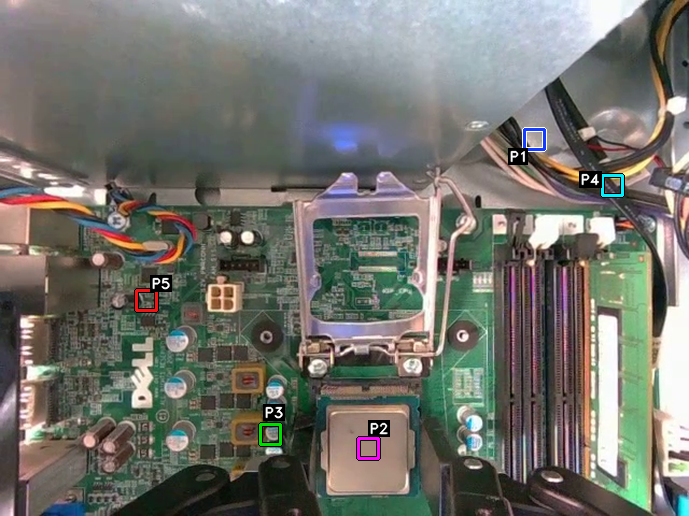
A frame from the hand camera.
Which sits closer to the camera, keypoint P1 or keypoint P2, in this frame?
keypoint P2
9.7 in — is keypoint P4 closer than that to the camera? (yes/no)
Yes.
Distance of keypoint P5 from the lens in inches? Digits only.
6.3
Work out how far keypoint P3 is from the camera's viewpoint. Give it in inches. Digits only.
6.1
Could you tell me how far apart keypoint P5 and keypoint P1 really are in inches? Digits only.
6.7
